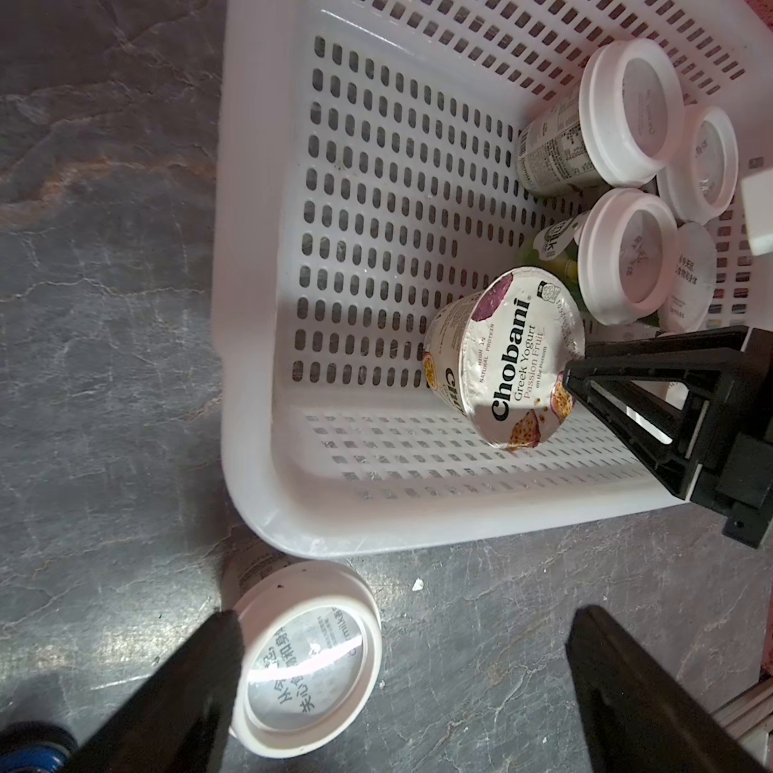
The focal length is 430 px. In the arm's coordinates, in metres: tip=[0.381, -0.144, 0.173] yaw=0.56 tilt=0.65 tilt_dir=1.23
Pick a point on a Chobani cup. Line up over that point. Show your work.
Chobani cup: at (503, 342)
Spot straight below the gripper: (320, 535)
Offset right in the image ≈ 0.118 m
Offset up in the image ≈ 0.060 m
Image right, in the arm's axes = (cos(yaw), sin(yaw)) = (cos(0.56), sin(0.56)) = (0.847, 0.531)
Image up, in the arm's axes = (-sin(yaw), cos(yaw)) = (-0.531, 0.847)
Move = offset right * image right + offset up * image up = 0.118 * (0.847, 0.531) + 0.060 * (-0.531, 0.847) = (0.068, 0.113) m
Goal = tip + move = (0.381, -0.144) + (0.068, 0.113) = (0.449, -0.031) m
Length of the move = sqrt(0.068^2 + 0.113^2) = 0.132 m
Lined up already (within 0.02 m)? 0.132 >= 0.02, so no
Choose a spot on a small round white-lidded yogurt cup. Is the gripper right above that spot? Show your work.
Small round white-lidded yogurt cup: at (606, 135)
Spot straight below the gripper: (320, 535)
Offset right in the image ≈ 0.169 m
Offset up in the image ≈ 0.162 m
Image right, in the arm's axes = (cos(yaw), sin(yaw)) = (cos(0.56), sin(0.56)) = (0.847, 0.531)
Image up, in the arm's axes = (-sin(yaw), cos(yaw)) = (-0.531, 0.847)
Move = offset right * image right + offset up * image up = 0.169 * (0.847, 0.531) + 0.162 * (-0.531, 0.847) = (0.057, 0.227) m
Goal = tip + move = (0.381, -0.144) + (0.057, 0.227) = (0.438, 0.083) m
Length of the move = sqrt(0.057^2 + 0.227^2) = 0.234 m
Lined up (within 0.02 m)? 0.234 >= 0.02, so no
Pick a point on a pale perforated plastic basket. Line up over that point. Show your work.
Pale perforated plastic basket: at (379, 210)
Spot straight below the gripper: (320, 535)
Offset right in the image ≈ 0.072 m
Offset up in the image ≈ 0.130 m
Image right, in the arm's axes = (cos(yaw), sin(yaw)) = (cos(0.56), sin(0.56)) = (0.847, 0.531)
Image up, in the arm's axes = (-sin(yaw), cos(yaw)) = (-0.531, 0.847)
Move = offset right * image right + offset up * image up = 0.072 * (0.847, 0.531) + 0.130 * (-0.531, 0.847) = (-0.008, 0.148) m
Goal = tip + move = (0.381, -0.144) + (-0.008, 0.148) = (0.373, 0.004) m
Length of the move = sqrt((-0.008)^2 + 0.148^2) = 0.148 m
Lined up already (within 0.02 m)? 0.148 >= 0.02, so no
